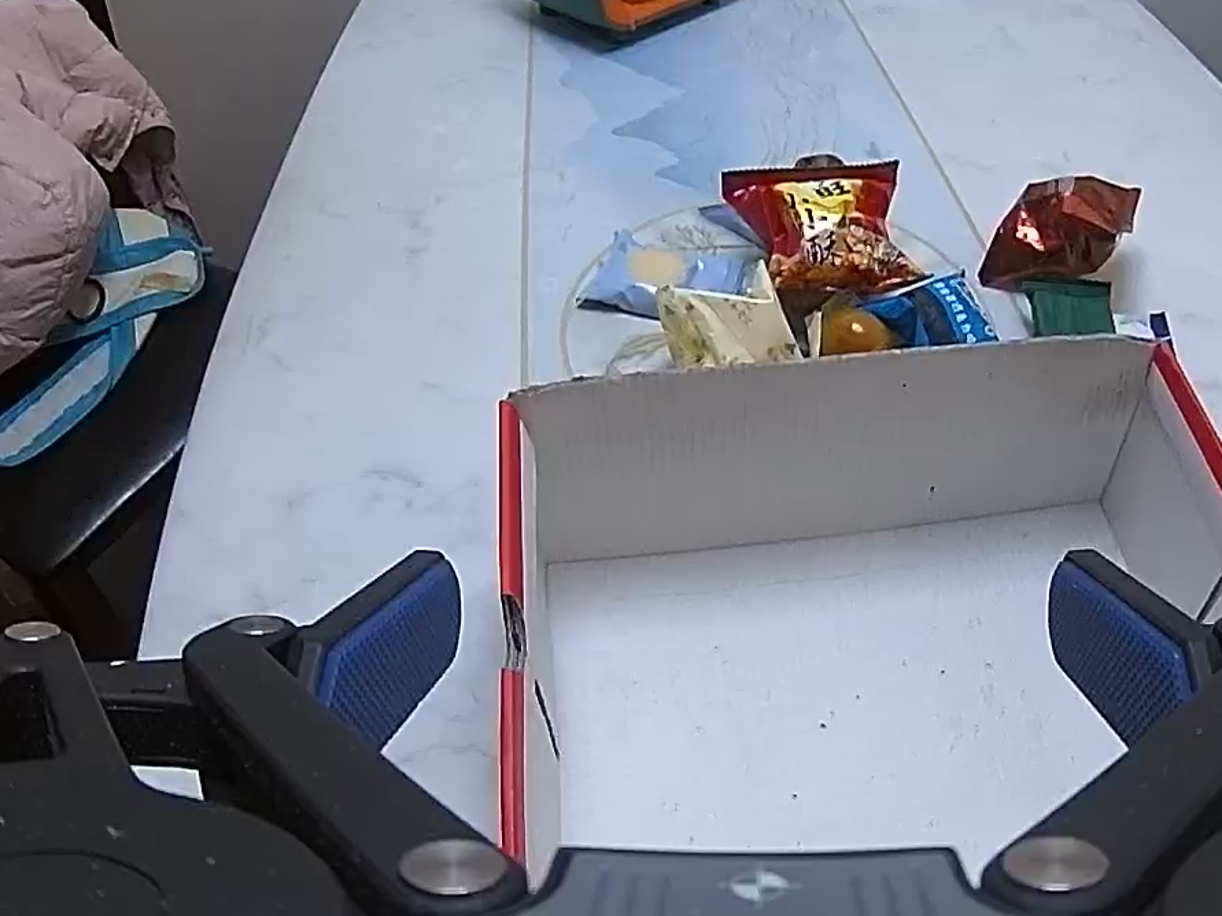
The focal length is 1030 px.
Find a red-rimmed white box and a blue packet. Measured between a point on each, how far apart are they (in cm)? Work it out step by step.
Red-rimmed white box: at (778, 583), depth ≈ 45.2 cm
Blue packet: at (938, 311), depth ≈ 53.9 cm
Difference across the image ≈ 15.0 cm
Depth difference = 53.9 − 45.2 = 8.7 cm
Distance = √(difference across the image² + depth difference²) = √(15.0² + 8.7²) = 17.3 cm
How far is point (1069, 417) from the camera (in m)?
0.449
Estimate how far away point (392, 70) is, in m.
0.819
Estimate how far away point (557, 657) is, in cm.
41.9
